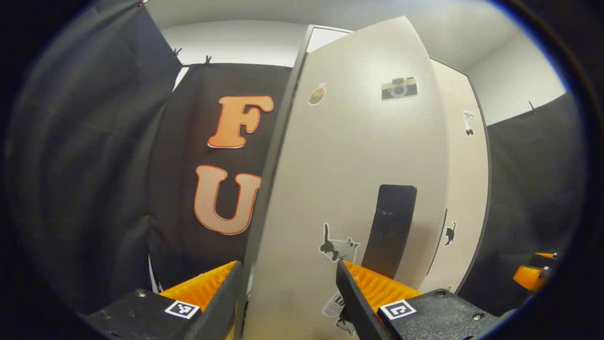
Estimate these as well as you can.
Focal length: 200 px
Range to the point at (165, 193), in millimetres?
673 mm

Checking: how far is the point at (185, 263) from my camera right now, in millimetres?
691 mm

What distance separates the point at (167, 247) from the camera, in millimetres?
650 mm

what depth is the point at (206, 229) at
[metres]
0.709 m

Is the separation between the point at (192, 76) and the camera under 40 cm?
no

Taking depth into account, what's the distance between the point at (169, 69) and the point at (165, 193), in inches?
27.6 in

